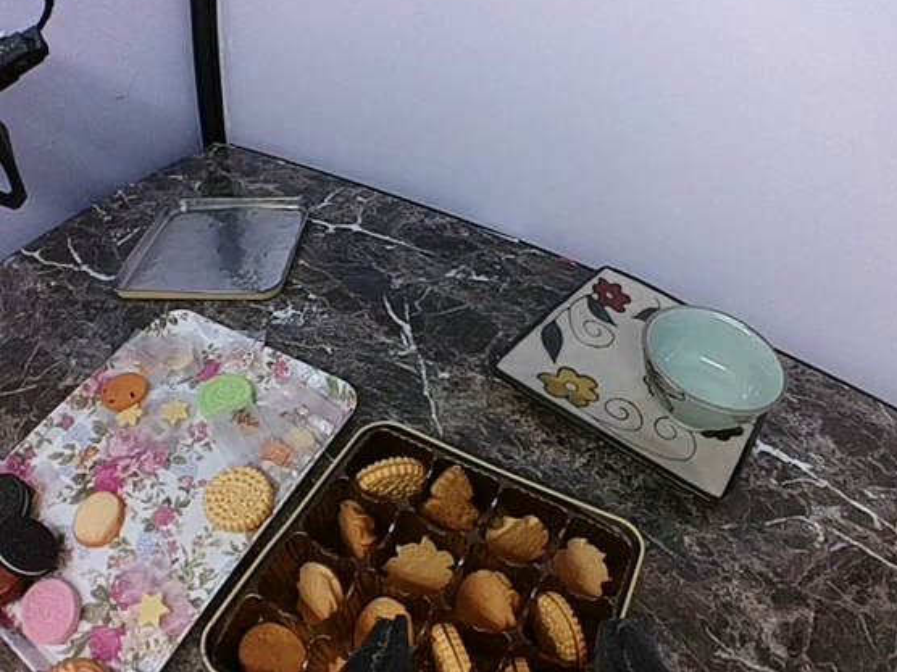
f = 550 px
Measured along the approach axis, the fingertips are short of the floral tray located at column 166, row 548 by 151 millimetres.
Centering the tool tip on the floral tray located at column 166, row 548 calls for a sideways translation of 213 millimetres left.
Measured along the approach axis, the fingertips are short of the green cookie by 271 millimetres.
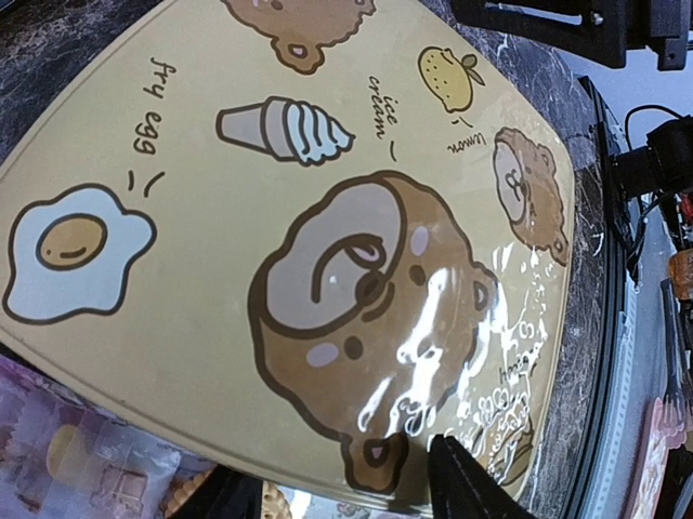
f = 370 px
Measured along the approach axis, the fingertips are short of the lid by 25 millimetres.
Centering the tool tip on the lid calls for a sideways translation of 15 millimetres left.
